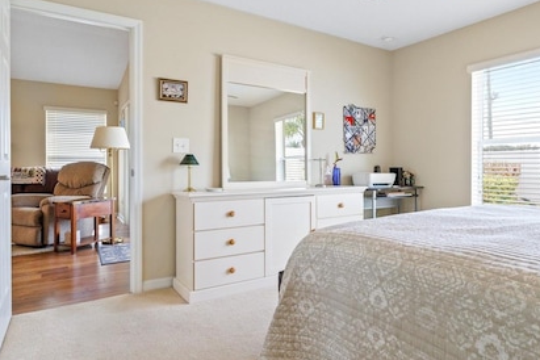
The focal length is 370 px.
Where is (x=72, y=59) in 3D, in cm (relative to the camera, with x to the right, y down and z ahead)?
(-272, -171, 547)

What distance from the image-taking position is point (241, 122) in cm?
350

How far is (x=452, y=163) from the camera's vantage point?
369 cm

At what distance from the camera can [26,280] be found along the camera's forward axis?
356 cm

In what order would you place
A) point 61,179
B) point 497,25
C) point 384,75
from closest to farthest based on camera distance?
point 497,25 → point 384,75 → point 61,179

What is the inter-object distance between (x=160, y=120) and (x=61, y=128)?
186 inches

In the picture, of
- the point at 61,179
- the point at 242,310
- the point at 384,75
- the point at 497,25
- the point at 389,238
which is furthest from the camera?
the point at 61,179

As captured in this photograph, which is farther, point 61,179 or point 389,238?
point 61,179

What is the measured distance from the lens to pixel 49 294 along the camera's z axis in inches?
125

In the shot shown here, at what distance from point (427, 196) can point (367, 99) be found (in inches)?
52.6

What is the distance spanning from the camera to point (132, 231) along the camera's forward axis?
10.3 ft

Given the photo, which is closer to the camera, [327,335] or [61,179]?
[327,335]

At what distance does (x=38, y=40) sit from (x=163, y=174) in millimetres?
2905

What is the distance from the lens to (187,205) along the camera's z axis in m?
2.95

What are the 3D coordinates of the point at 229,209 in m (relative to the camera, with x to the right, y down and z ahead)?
(-0.30, 0.22, 2.97)

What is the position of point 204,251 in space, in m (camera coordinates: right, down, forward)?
(-0.47, 0.53, 2.90)

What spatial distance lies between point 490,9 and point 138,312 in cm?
383

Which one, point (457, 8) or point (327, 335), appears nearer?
point (327, 335)

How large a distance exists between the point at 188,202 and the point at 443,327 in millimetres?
2267

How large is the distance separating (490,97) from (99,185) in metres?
4.86

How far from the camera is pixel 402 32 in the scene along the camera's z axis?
374cm

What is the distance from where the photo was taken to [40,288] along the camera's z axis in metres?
3.33

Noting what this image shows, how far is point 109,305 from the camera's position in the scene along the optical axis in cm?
289
